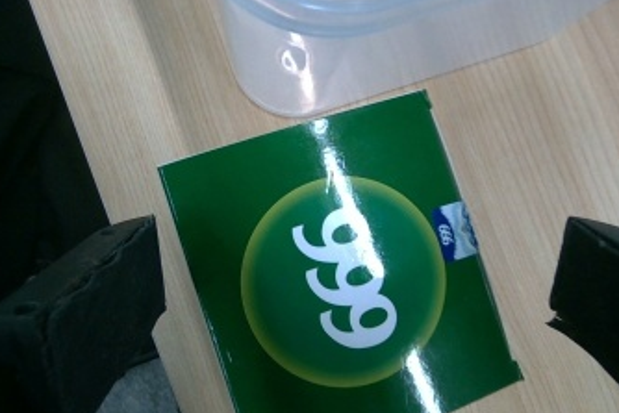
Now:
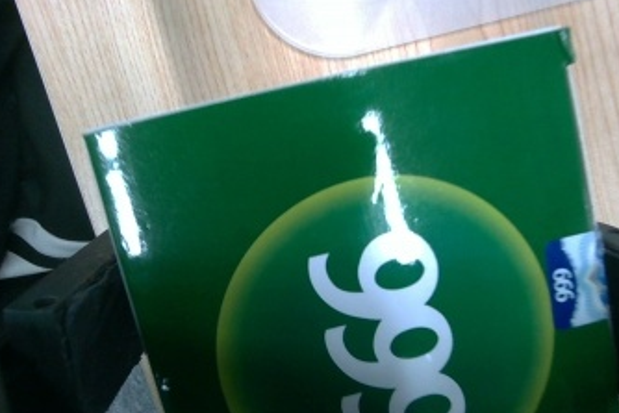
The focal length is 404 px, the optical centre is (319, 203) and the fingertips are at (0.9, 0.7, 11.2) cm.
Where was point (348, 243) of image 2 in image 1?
[314, 217]
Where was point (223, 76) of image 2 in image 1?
[218, 136]
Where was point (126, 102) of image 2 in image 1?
[147, 160]
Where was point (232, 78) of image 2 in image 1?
[225, 137]
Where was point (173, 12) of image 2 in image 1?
[179, 93]
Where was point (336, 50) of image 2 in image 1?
[300, 112]
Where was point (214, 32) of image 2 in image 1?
[210, 105]
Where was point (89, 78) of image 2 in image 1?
[119, 145]
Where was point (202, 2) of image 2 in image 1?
[201, 85]
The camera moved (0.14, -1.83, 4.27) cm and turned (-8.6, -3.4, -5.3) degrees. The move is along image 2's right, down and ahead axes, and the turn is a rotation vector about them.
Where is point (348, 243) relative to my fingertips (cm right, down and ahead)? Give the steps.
In image 1: (314, 217)
Lens distortion: small
With the camera's turn undone = (314, 217) rotated by (8.6, 3.4, 5.3) degrees = (340, 157)
Shift in y = 157 - 243 = -86 px
Pixels from centre = 157 - 203 = -46 px
Depth = (focal length * move down - pixels from centre * move ahead) / shift = (404 * (-1.83) - (-46) * 4.27) / (-86) = (-739.32 - (-196.42)) / (-86) = -542.9 / (-86) = 6.3 cm
Right of the camera = (x - centre x) * depth / focal length = (348 - 319) * 6.3 / 404 = 0.5 cm
Down from the camera = (y - centre y) * depth / focal length = (243 - 203) * 6.3 / 404 = 0.6 cm
From the fingertips = (right, down, depth) - fingertips = (0.5, 0.6, 6.3) - (0.9, 0.7, 11.2) = (-0.4, -0.1, -4.9) cm
Is that point where the fingertips would close? maybe
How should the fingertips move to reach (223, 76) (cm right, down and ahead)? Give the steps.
In image 1: (218, 136)
Lens distortion: small
With the camera's turn undone = (218, 136) rotated by (8.6, 3.4, 5.3) degrees = (249, 65)
Shift in x = 249 - 223 = 26 px
Pixels from centre = 249 - 319 = -70 px
Depth = (focal length * move right - pixels from centre * move ahead) / shift = (404 * 0.14 - (-70) * 4.27) / 26 = (56.56 - (-298.9)) / 26 = 355.46 / 26 = 13.7 cm
Right of the camera = (x - centre x) * depth / focal length = (223 - 319) * 13.7 / 404 = -3.3 cm
Down from the camera = (y - centre y) * depth / focal length = (76 - 203) * 13.7 / 404 = -4.3 cm
From the fingertips = (right, down, depth) - fingertips = (-3.3, -4.3, 13.7) - (0.9, 0.7, 11.2) = (-4.2, -5.0, 2.5) cm
Is that point where the fingertips would close? no
